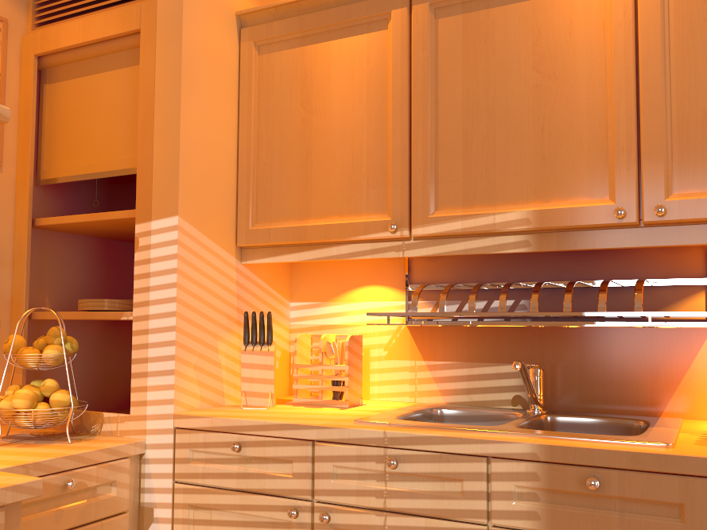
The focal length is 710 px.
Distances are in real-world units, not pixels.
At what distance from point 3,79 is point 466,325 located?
169 cm

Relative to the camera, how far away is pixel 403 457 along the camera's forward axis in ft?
5.38

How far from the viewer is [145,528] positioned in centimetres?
198

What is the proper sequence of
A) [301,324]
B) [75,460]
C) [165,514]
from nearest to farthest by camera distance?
[75,460] → [165,514] → [301,324]

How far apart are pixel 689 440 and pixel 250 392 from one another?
121 centimetres

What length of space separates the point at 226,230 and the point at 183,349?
41cm

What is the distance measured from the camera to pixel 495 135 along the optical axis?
6.20ft

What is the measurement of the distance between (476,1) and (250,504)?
1.48 m

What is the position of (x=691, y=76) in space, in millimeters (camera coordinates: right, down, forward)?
(802, -447, 1680)

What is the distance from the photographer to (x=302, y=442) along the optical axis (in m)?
1.77

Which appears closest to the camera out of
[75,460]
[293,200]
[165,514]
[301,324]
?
[75,460]

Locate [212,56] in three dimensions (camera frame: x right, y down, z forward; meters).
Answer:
(-0.43, -0.64, 2.18)

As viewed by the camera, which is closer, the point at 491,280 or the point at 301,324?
the point at 491,280

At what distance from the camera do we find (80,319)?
222cm

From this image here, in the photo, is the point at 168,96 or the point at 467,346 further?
the point at 467,346

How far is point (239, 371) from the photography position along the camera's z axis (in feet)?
7.36

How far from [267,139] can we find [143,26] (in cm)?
49

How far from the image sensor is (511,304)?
216 cm

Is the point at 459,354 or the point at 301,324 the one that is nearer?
the point at 459,354

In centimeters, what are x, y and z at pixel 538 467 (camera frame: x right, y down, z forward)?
(39, 43, 150)

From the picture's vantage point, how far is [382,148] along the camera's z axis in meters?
2.04

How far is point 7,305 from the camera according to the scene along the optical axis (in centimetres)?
230

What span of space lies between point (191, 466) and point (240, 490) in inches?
6.4
